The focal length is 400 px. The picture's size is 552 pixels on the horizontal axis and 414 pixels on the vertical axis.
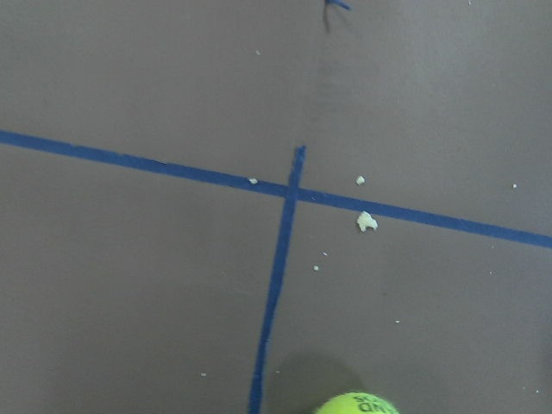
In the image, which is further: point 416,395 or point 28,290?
point 416,395

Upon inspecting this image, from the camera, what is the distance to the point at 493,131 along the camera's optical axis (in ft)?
1.136

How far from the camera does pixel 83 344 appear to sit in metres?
0.276

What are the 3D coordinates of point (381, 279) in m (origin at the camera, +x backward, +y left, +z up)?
(-0.311, -0.082, -0.055)

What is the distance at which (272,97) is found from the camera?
0.325 metres

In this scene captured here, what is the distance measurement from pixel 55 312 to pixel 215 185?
0.467ft

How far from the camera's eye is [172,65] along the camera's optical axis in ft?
1.046

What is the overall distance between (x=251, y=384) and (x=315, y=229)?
0.398 ft

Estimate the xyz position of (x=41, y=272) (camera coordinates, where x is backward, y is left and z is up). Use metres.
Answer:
(-0.280, 0.164, -0.044)

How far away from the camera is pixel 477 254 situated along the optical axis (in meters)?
0.325

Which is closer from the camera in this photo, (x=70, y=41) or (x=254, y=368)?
(x=254, y=368)

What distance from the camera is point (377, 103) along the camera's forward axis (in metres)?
0.336

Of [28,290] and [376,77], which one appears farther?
[376,77]

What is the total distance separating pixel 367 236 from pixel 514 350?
14.7 centimetres

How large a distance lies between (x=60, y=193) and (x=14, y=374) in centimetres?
12.6

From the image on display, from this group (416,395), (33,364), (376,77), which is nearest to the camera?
(33,364)

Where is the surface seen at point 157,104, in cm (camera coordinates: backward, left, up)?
(-31.2, 9.2, 8.1)

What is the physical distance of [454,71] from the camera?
352 mm

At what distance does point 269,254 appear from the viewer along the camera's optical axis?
0.995ft

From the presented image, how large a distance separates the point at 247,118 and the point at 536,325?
285mm

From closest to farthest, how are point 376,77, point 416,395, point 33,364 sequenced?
point 33,364 < point 416,395 < point 376,77

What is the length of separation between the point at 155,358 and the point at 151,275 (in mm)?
57

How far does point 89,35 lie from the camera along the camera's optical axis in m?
0.315
